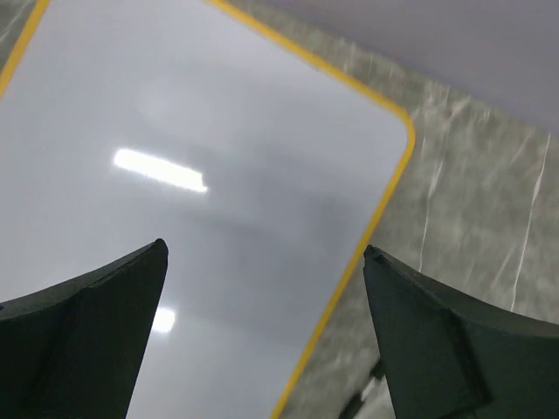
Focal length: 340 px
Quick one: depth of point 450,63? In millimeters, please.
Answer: Looks like 248 mm.
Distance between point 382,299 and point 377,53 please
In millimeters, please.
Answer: Best guess: 215 mm.
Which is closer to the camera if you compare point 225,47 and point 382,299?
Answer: That's point 382,299.
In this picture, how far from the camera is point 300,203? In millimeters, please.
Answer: It's about 265 mm away.
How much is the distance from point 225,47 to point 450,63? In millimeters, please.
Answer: About 164 mm, straight-line.
